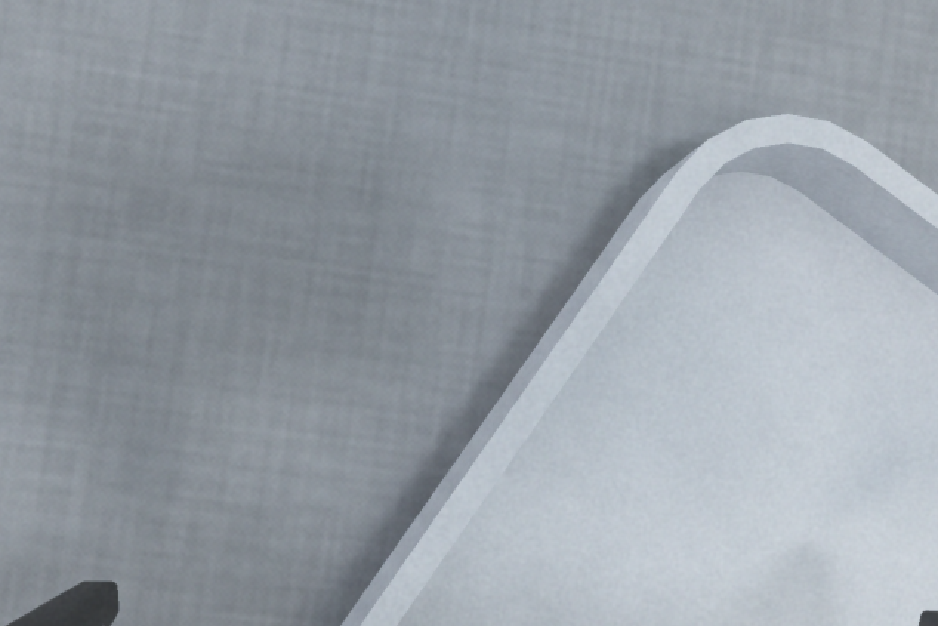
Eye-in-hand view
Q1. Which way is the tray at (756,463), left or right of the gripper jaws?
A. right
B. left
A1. A

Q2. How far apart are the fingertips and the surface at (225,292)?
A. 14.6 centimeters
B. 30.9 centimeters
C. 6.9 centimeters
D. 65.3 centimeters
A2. C

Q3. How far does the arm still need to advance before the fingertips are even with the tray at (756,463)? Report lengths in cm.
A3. 2.9 centimeters

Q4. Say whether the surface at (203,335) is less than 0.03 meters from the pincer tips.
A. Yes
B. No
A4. B

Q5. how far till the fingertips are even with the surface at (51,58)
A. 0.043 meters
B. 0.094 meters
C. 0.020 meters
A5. A

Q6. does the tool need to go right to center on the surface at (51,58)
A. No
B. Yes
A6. A

